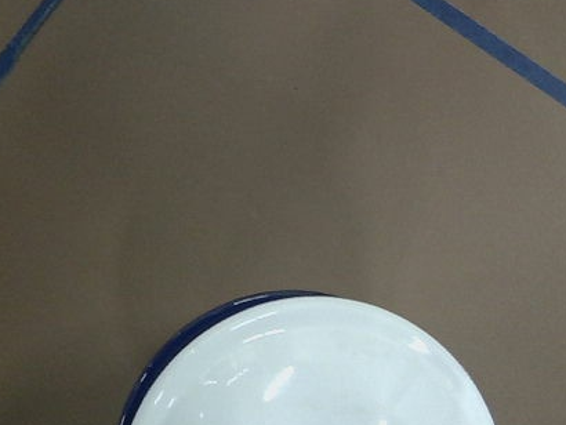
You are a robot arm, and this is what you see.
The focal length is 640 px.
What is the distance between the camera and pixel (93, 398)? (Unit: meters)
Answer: 0.292 m.
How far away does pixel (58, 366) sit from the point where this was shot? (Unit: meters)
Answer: 0.293 m.
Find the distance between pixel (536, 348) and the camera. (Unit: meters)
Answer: 0.298 m.
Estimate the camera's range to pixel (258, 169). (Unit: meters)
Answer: 0.304 m.
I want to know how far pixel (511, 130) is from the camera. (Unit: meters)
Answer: 0.307 m.
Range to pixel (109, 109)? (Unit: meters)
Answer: 0.305 m.
